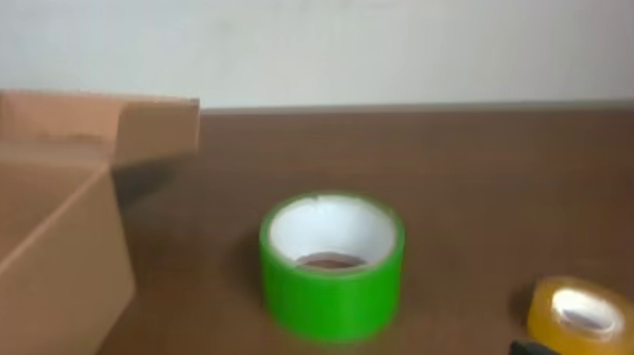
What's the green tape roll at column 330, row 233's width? 0.080 m.
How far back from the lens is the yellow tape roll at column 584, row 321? 0.303 m.
